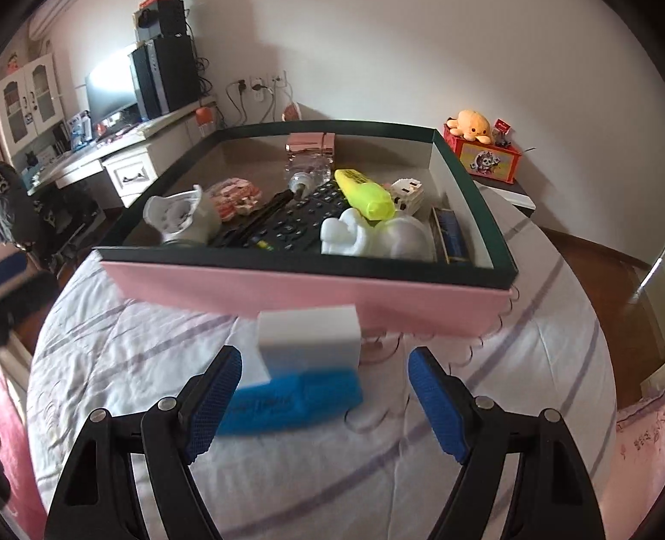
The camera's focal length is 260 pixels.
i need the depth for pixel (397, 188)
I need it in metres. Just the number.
0.211
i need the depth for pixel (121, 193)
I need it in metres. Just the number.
0.829
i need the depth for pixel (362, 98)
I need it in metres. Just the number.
0.990
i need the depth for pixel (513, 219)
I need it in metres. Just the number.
0.232
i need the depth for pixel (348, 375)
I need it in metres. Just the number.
0.124
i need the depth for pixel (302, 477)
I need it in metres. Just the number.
0.098
